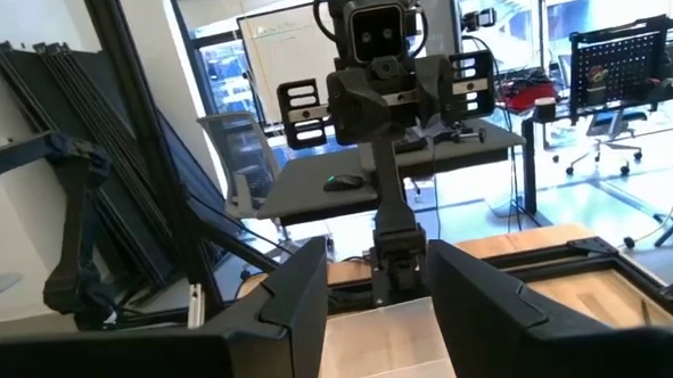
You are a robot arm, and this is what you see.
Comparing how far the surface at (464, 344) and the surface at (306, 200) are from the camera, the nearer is the surface at (464, 344).
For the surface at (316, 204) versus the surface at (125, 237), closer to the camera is the surface at (316, 204).
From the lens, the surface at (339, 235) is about 284.3 centimetres away.
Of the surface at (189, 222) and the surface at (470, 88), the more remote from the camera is the surface at (189, 222).
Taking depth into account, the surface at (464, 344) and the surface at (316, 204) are 98.8 centimetres apart.
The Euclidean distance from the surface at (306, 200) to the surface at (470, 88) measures 83.3 centimetres.
